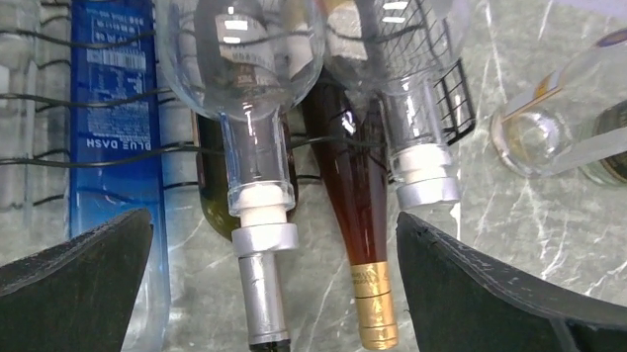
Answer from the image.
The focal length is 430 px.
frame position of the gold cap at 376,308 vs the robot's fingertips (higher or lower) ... Lower.
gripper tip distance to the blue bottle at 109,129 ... 7 inches.
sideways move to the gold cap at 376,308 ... 3 inches to the right.
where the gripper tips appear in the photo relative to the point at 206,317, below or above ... Above.
